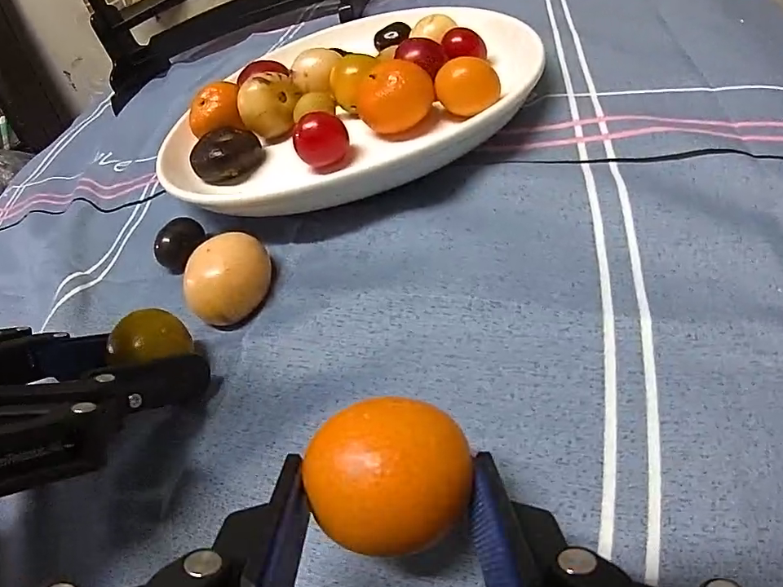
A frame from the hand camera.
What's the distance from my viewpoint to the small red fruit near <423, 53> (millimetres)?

268 millimetres

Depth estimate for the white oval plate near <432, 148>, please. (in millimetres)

207 millimetres

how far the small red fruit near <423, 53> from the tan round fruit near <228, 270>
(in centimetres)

17.9 centimetres

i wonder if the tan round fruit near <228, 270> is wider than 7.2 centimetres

no

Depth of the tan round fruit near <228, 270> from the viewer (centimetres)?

21.1 centimetres

